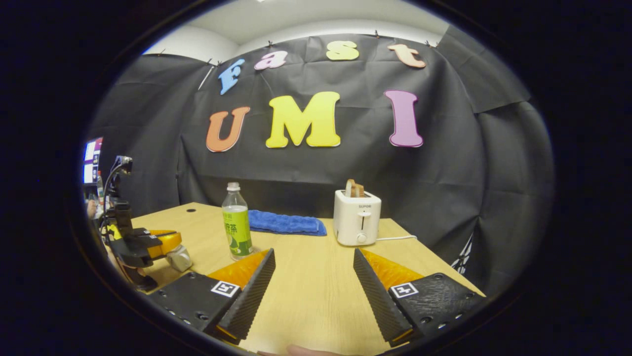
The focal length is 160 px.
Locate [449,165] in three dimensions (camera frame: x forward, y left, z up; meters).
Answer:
(0.524, -0.581, 0.080)

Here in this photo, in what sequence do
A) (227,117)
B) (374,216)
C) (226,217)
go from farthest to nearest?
1. (227,117)
2. (374,216)
3. (226,217)

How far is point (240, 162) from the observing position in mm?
774

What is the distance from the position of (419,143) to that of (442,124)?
190mm

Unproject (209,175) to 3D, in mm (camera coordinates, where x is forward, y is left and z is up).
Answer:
(821, 677, 45)

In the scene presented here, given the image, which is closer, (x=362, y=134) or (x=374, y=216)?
(x=374, y=216)

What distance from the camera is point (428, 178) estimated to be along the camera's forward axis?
56.4 centimetres

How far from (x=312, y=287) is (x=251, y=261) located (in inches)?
8.39

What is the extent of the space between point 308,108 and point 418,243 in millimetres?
781

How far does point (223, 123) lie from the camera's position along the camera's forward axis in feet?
2.665

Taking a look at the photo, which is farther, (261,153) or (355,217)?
(261,153)

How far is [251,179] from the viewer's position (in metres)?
0.757

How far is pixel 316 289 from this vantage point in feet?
0.790

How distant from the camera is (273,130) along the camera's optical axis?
0.730 meters

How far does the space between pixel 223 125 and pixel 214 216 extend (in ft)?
2.042

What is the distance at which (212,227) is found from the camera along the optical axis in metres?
0.484

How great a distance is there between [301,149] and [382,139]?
0.358 meters

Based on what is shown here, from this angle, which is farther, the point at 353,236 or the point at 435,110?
the point at 435,110

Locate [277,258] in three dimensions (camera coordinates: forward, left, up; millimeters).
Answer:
(357, 105, -226)

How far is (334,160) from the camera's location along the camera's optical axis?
66.9cm

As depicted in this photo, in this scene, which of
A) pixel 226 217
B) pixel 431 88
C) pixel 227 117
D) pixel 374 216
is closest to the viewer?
pixel 226 217

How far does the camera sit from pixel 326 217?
712 millimetres

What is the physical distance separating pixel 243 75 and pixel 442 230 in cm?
161.5
